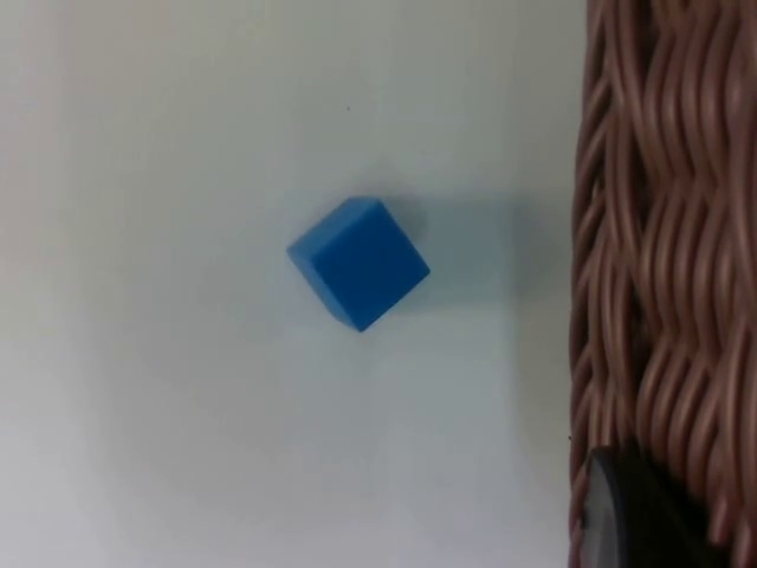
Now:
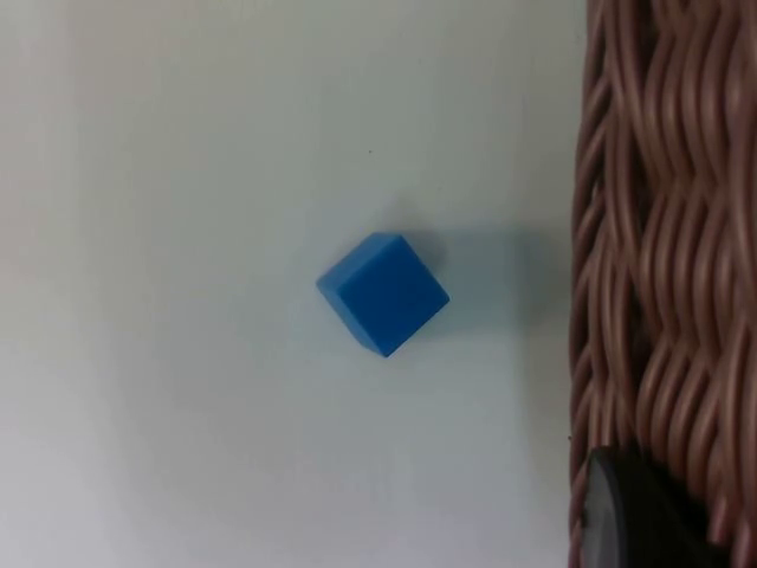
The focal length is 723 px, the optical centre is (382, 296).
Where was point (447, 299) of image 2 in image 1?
[428, 271]
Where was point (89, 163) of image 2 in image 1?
[34, 114]
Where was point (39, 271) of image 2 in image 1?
out of view
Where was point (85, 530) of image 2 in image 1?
[34, 514]
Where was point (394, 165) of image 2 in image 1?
[373, 123]
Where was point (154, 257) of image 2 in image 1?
[108, 219]
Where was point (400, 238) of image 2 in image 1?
[378, 204]
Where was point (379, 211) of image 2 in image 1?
[356, 173]
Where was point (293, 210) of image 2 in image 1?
[263, 170]
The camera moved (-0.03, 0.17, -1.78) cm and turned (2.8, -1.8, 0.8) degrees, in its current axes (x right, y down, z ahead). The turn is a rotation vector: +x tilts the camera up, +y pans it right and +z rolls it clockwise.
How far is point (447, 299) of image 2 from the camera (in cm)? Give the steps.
Match in image 1: (428, 271)
Lens distortion: small
Corrected for the turn = (428, 271) rotated by (-2.8, 1.8, -0.8) degrees = (451, 306)
Shift in y = 306 − 299 = 7 px, too small to triangulate
Estimated depth ≈ 25.2 cm
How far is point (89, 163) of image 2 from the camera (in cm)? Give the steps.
Match in image 1: (34, 114)
Lens distortion: small
Corrected for the turn = (34, 114) rotated by (-2.8, 1.8, -0.8) degrees = (63, 158)
Shift in x = 63 − 89 = -26 px
Pixels from centre = 63 − 382 = -319 px
Depth = (focal length × move right − pixels from centre × move ahead) ÷ shift = (723 × (-0.03) − (-319) × (-1.78)) ÷ (-26) = (-21.69 − 567.82) ÷ (-26) = -589.51 ÷ (-26) = 22.7 cm
